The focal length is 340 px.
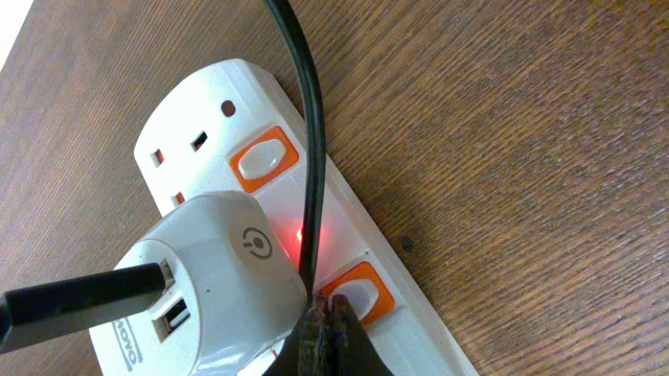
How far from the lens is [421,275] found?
114 mm

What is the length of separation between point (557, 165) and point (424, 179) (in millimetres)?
38

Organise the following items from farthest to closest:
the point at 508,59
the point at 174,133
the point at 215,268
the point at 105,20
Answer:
1. the point at 105,20
2. the point at 174,133
3. the point at 508,59
4. the point at 215,268

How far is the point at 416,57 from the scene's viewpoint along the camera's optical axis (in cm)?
11.7

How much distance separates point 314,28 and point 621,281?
0.13 m

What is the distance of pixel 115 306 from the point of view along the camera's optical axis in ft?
0.24

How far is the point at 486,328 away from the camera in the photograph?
0.344 feet

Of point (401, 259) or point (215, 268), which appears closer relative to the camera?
point (215, 268)

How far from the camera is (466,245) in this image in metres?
0.11

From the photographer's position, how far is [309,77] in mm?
107

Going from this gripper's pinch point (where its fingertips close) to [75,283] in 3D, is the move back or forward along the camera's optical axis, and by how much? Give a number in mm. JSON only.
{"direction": "back", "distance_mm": 27}

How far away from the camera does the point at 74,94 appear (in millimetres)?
221

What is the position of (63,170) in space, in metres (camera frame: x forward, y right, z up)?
(0.226, -0.180, 0.011)

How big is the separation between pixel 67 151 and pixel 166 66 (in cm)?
10.7

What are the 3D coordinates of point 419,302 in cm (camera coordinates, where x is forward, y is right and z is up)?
(10.1, 2.6, -3.5)

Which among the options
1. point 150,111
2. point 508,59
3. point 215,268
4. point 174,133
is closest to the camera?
point 215,268

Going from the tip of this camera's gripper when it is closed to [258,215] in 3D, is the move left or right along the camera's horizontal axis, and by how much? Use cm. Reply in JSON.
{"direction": "left", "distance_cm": 1.9}

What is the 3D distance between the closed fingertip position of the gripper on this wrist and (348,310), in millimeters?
16

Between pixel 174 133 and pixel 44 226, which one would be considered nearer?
pixel 174 133

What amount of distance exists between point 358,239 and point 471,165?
4.3 cm

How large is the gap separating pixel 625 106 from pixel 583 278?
48 millimetres

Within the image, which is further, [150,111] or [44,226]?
[44,226]

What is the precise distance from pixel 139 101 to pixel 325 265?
154mm

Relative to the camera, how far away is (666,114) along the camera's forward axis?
8.7 centimetres

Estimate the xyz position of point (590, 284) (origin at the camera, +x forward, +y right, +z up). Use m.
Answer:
(0.093, 0.072, -0.027)

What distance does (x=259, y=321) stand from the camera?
78 mm

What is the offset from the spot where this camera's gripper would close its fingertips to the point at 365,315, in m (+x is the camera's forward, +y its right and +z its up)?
(0.002, 0.010, -0.002)
